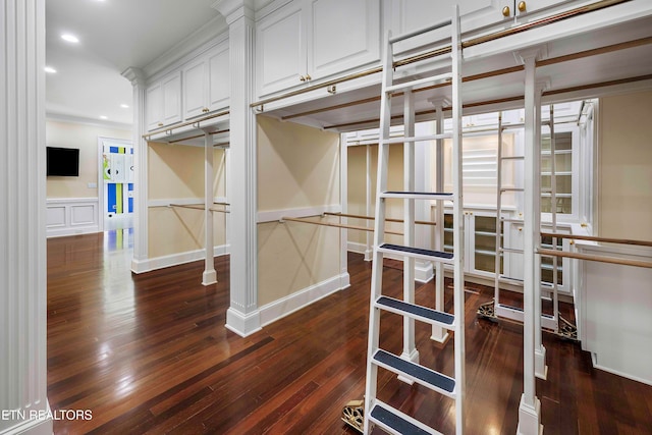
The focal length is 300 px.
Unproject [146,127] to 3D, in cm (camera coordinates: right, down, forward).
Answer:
(-246, -123, 410)

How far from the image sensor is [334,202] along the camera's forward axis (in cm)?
356

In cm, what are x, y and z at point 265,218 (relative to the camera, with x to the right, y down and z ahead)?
(-55, 1, 269)

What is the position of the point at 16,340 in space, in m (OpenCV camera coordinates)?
(-1.37, 0.55, 1.33)

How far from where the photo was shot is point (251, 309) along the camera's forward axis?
262 cm

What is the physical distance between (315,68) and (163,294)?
9.78 ft

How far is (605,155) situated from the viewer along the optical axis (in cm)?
205

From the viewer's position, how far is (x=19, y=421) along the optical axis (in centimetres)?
133

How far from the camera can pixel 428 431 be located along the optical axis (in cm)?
126

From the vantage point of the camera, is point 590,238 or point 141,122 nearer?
point 590,238

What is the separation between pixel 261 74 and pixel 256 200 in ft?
3.33

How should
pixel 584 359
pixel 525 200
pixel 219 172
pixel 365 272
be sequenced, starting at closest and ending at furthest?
pixel 525 200 < pixel 584 359 < pixel 365 272 < pixel 219 172

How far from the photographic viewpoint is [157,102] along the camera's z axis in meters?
3.84

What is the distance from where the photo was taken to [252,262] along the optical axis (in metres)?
2.62

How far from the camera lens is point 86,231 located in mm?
7270

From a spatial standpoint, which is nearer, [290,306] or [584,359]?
[584,359]

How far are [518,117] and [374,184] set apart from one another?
256 cm

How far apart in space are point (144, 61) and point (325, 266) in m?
3.36

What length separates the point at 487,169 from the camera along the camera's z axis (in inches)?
146

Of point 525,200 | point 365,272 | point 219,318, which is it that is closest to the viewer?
point 525,200

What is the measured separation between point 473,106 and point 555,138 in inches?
70.2

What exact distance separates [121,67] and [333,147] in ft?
9.90
